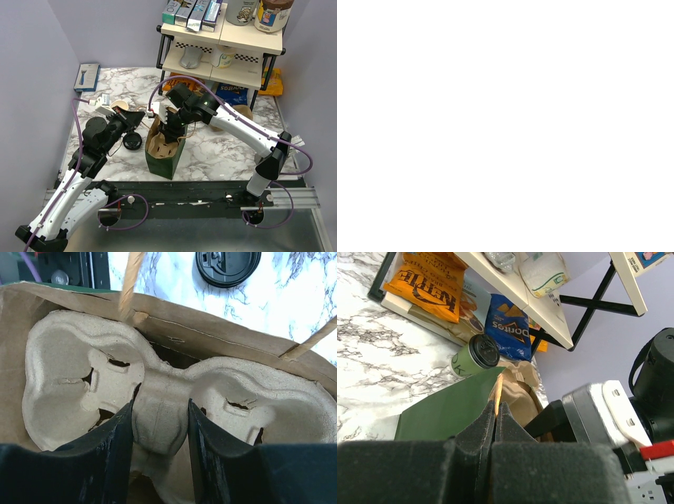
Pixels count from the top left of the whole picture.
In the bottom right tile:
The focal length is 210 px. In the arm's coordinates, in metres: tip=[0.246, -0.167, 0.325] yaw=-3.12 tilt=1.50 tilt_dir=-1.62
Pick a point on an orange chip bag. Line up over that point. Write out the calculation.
Orange chip bag: at (429, 284)
Going straight down, the gripper lands at: (357, 466)
Error right in the picture ≈ -0.018 m (as if seen from straight overhead; perspective puts the point's pixel right of the landing spot)
Error up in the picture ≈ 0.390 m
Picture right, in the arm's axes = (cos(yaw), sin(yaw)) = (cos(-3.12), sin(-3.12)) = (-1.000, -0.022)
Picture up, in the arm's axes = (-sin(yaw), cos(yaw)) = (0.022, -1.000)
Move = error right × picture right + error up × picture up = -0.018 × (-1.000, -0.022) + 0.390 × (0.022, -1.000) = (0.027, -0.390) m
Goal = tip + move = (0.246, -0.167) + (0.027, -0.390) = (0.273, -0.557) m
Distance to move = √(0.027² + (-0.390)²) = 0.391 m
Lined up before moving (within 0.02 m)? 0.391 ≥ 0.02, so no
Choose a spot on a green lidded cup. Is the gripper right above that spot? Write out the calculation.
Green lidded cup: at (474, 355)
Going straight down, the gripper lands at: (357, 466)
Error right in the picture ≈ 0.118 m
Error up in the picture ≈ 0.238 m
Picture right, in the arm's axes = (cos(yaw), sin(yaw)) = (cos(-3.12), sin(-3.12)) = (-1.000, -0.022)
Picture up, in the arm's axes = (-sin(yaw), cos(yaw)) = (0.022, -1.000)
Move = error right × picture right + error up × picture up = 0.118 × (-1.000, -0.022) + 0.238 × (0.022, -1.000) = (-0.113, -0.241) m
Goal = tip + move = (0.246, -0.167) + (-0.113, -0.241) = (0.133, -0.408) m
Distance to move = √((-0.113)² + (-0.241)²) = 0.266 m
Lined up (within 0.02 m)? 0.266 ≥ 0.02, so no
